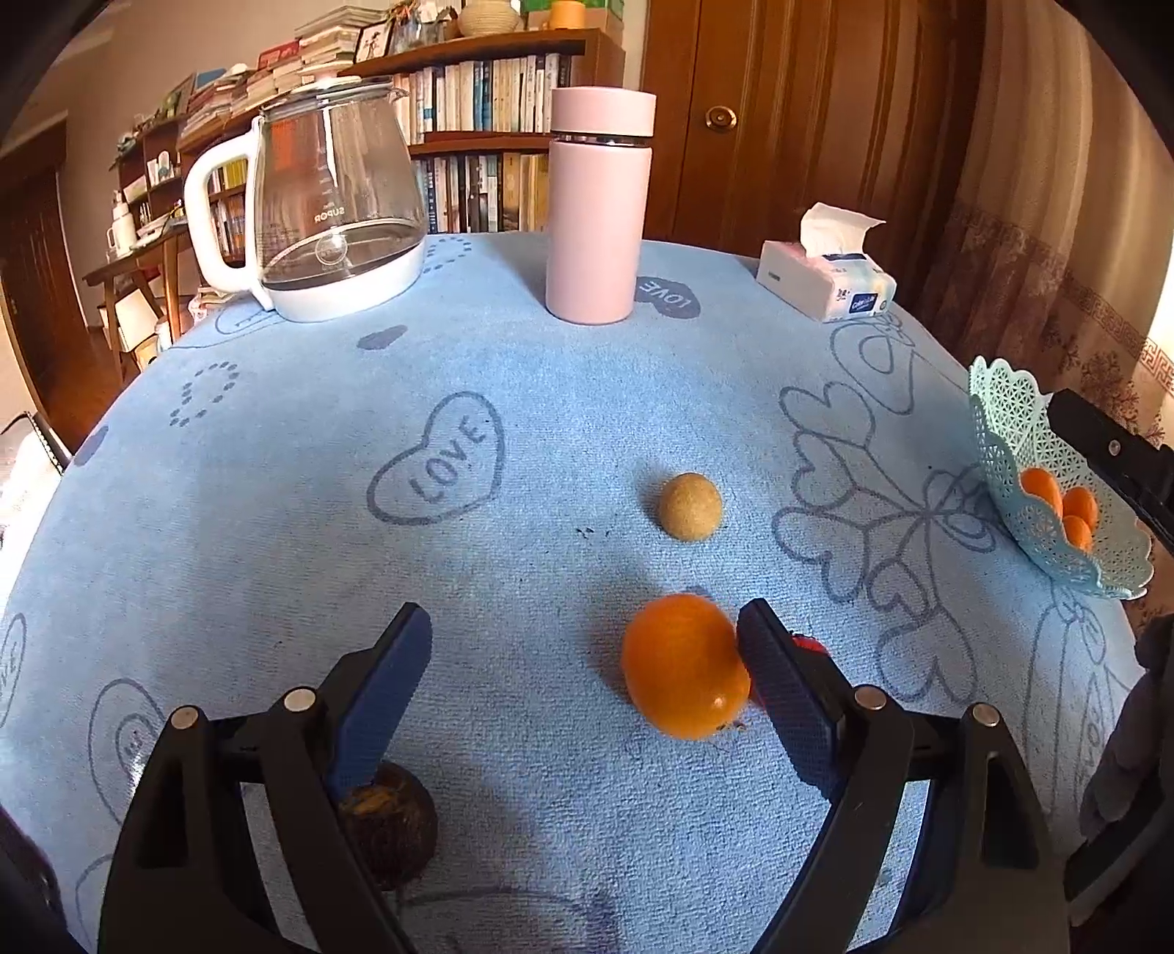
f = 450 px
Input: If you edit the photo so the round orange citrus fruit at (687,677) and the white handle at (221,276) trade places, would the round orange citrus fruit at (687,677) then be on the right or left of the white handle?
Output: left
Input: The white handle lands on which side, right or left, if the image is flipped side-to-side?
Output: right
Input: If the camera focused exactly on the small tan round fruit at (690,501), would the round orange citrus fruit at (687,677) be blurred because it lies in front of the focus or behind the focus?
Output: in front of the focus
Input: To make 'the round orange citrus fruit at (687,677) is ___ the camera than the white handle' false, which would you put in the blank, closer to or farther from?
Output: farther from
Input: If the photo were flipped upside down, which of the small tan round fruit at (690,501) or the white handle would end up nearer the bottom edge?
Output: the white handle
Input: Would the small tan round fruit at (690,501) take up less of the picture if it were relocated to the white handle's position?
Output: yes
